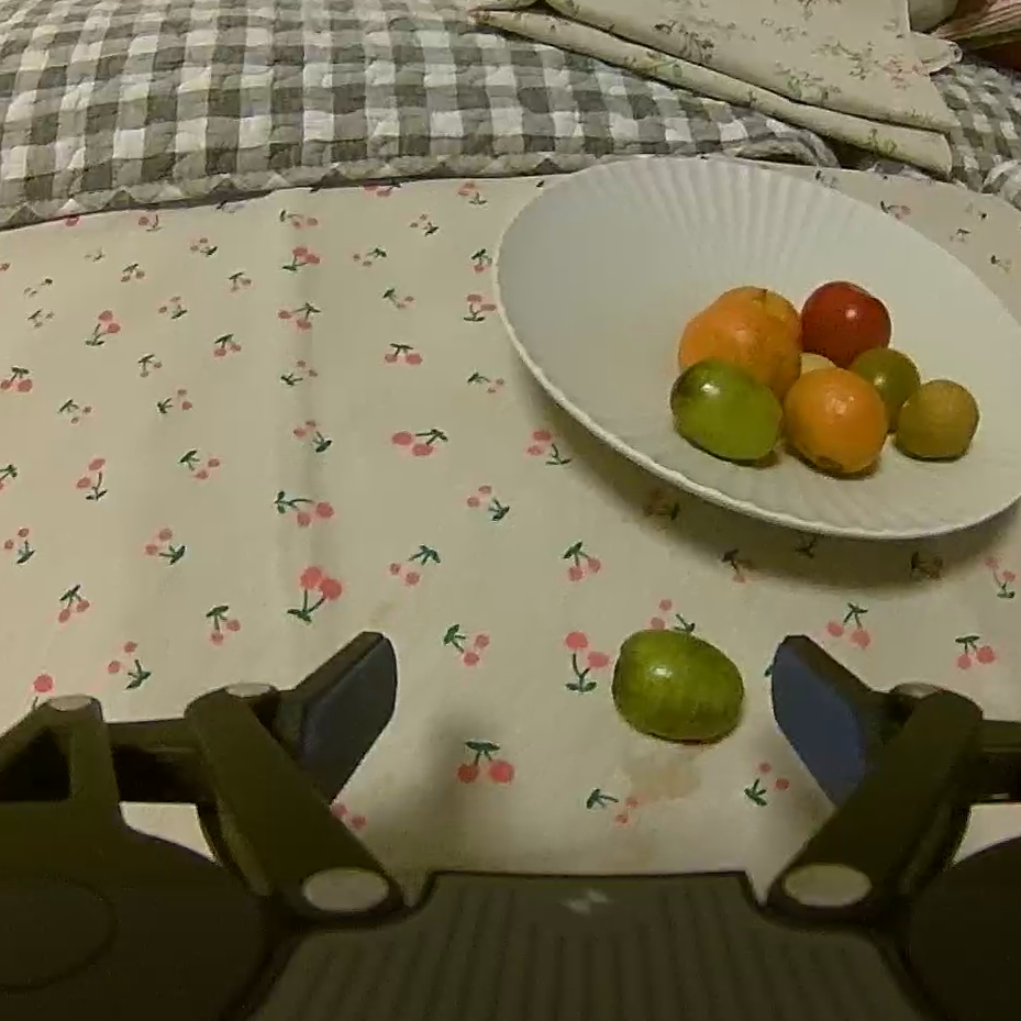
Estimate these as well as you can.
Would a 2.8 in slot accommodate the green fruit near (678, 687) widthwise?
yes
